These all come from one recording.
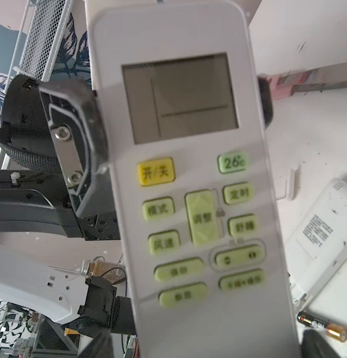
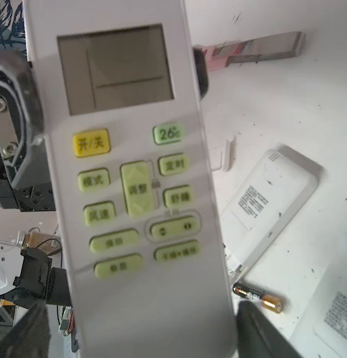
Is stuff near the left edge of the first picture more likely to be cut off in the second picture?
yes
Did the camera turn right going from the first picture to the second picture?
yes
